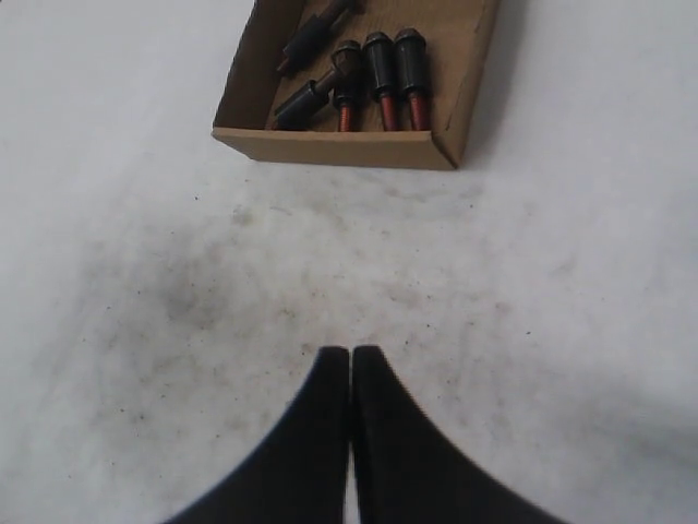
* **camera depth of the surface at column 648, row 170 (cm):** 24.3
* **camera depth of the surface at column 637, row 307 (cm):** 22.6
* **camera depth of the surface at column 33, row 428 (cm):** 37.2
